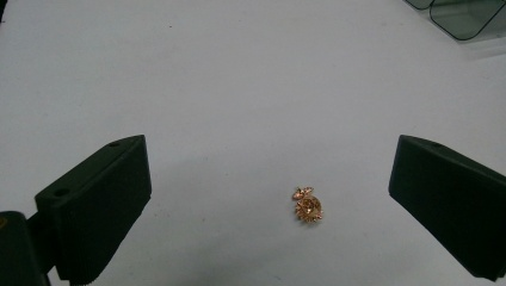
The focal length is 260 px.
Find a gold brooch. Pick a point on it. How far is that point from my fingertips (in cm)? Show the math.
Where the fingertips would meet: at (276, 147), depth ≈ 11.2 cm
Gold brooch: at (308, 206), depth ≈ 14.3 cm
Ahead = object depth − fingertip depth = 14.3 − 11.2 = 3.1 cm
Right of the fingertips ≈ 2.1 cm
Down from the fingertips ≈ 3.3 cm
Straight-line distance = √(ahead² + right² + down²) = √(3.1² + 2.1² + 3.3²) = 5.0 cm
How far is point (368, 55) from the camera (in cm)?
23.6
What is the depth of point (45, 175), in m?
0.141
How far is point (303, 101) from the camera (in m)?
0.193
